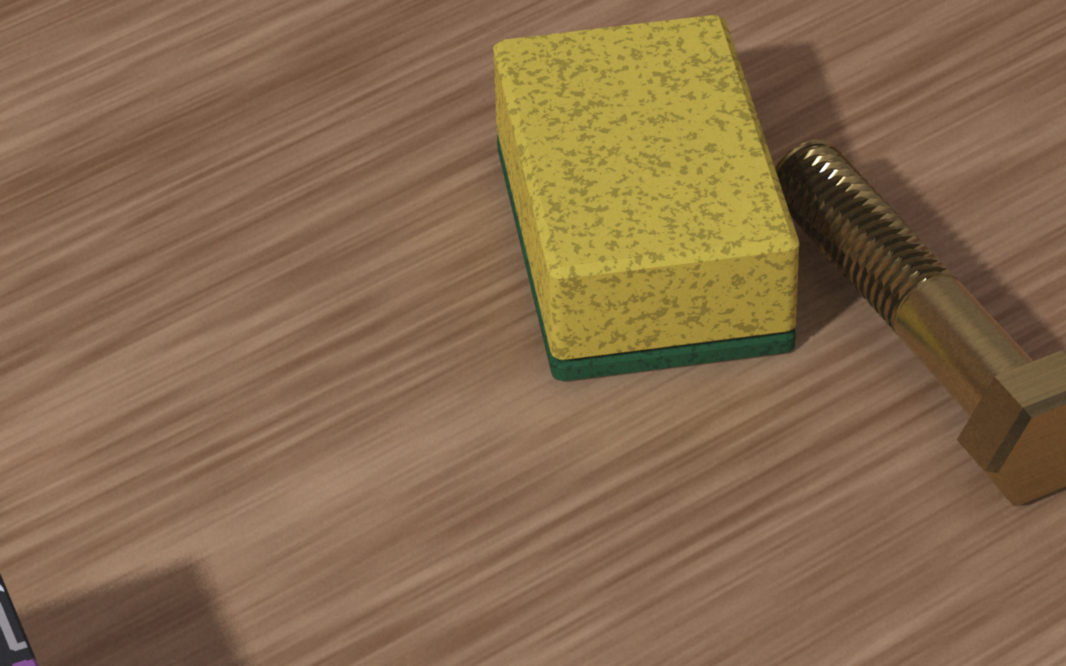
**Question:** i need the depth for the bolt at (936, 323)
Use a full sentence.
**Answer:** Judging by eye, the bolt at (936, 323) is 81cm from the camera.

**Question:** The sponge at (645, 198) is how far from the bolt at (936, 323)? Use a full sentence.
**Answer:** From the bolt at (936, 323) to the sponge at (645, 198) it is 8cm.

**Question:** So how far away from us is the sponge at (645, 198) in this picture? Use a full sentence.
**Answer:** The depth at the sponge at (645, 198) is 83cm.

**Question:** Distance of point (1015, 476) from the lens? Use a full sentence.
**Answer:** From the viewpoint of this photo, point (1015, 476) is 79cm away.

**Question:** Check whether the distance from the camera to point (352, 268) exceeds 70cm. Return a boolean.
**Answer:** true

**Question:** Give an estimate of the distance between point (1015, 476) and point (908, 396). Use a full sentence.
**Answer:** The actual distance between point (1015, 476) and point (908, 396) is close to 5cm.

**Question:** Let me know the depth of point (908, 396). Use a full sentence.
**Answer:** The camera's distance to point (908, 396) comes out to 83cm.

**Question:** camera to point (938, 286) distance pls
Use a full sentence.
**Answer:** The camera's distance to point (938, 286) comes out to 82cm.

